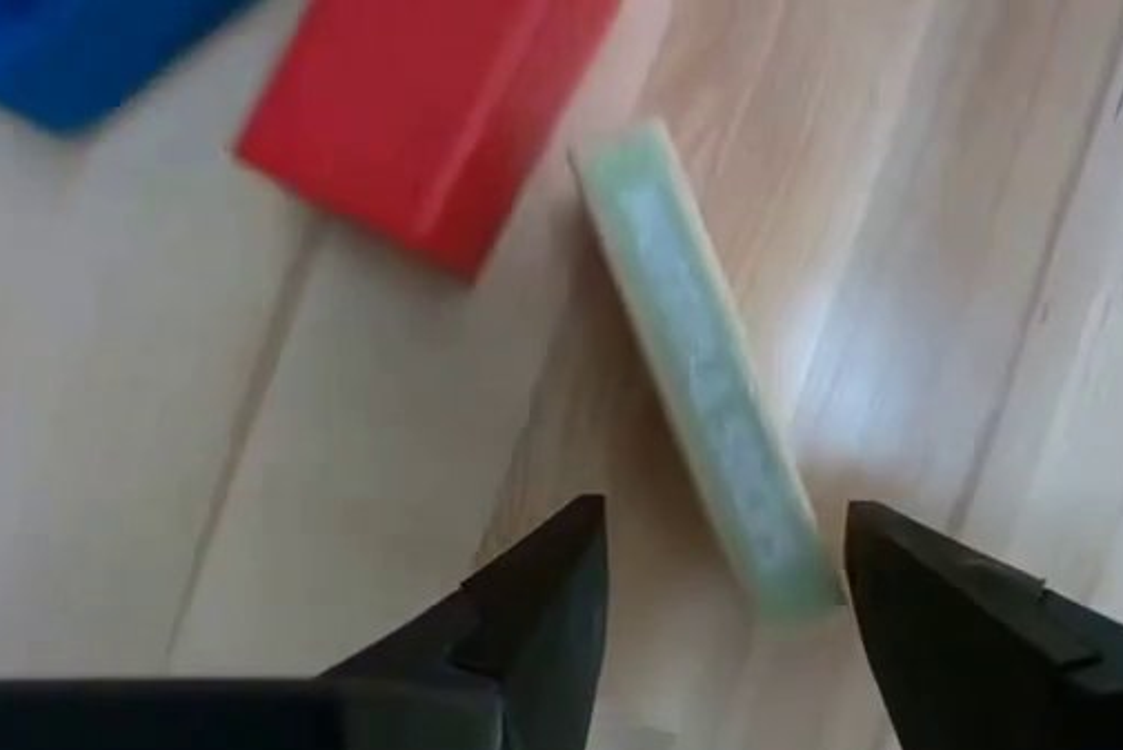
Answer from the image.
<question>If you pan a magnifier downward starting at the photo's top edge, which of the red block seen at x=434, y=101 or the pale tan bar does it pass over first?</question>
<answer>The red block.</answer>
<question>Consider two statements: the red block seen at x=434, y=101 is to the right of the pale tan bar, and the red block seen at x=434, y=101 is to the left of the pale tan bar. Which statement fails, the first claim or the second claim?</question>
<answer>The first claim.</answer>
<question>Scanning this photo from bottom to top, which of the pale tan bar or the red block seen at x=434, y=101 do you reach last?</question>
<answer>The red block.</answer>
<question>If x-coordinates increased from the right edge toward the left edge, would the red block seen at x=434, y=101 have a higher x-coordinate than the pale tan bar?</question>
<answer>Yes.</answer>
